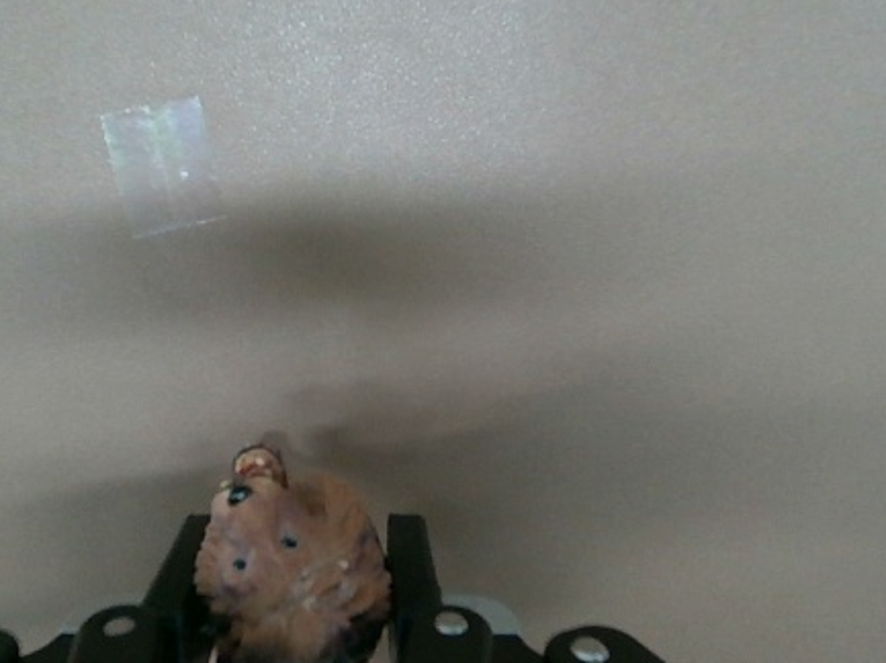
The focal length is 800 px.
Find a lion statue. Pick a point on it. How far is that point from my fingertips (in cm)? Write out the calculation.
Where the fingertips would meet: at (302, 562), depth ~ 16.4 cm
Lion statue: at (287, 594), depth ~ 12.7 cm
Forward = object depth - fingertip depth = 12.7 - 16.4 = -3.7 cm
Right of the fingertips ~ 0.0 cm
Down from the fingertips ~ -0.9 cm
Distance = sqrt(forward**2 + right**2 + down**2) = sqrt((-3.7)**2 + 0.0**2 + (-0.9)**2) = 3.8 cm
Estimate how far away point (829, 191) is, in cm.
19.1
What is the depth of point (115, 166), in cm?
18.8
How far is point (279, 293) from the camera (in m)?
0.193
